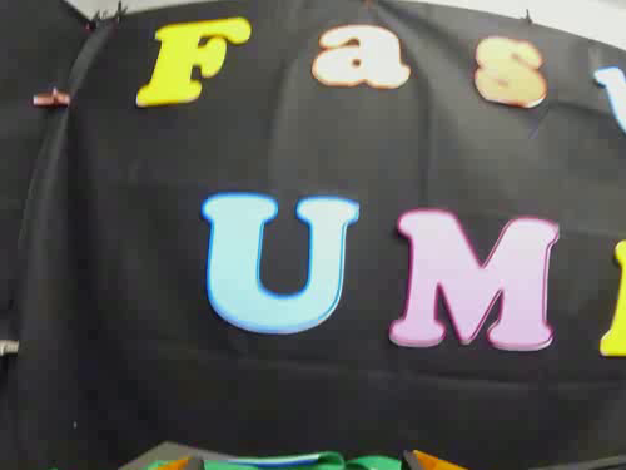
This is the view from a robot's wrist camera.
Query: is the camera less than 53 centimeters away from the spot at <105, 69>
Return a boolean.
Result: false
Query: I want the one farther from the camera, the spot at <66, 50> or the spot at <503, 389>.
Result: the spot at <66, 50>
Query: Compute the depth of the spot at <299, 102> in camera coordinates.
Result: 97 centimeters
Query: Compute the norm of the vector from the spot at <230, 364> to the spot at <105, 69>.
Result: 103 centimeters
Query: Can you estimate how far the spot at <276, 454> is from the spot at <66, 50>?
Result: 142 centimeters
